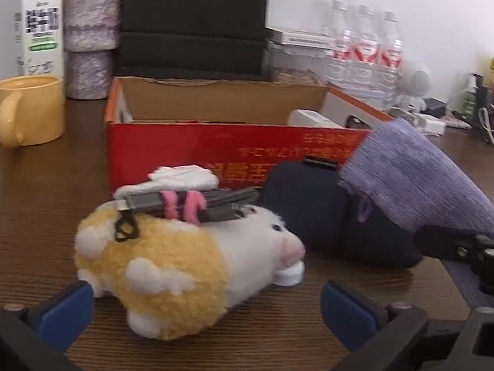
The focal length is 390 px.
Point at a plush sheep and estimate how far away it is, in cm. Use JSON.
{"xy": [177, 279], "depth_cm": 18.4}
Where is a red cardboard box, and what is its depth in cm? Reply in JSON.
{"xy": [229, 128], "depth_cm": 34.5}
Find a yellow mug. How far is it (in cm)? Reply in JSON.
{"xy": [29, 116], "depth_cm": 45.0}
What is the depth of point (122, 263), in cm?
20.2
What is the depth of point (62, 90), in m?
0.487
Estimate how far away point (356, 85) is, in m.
0.700
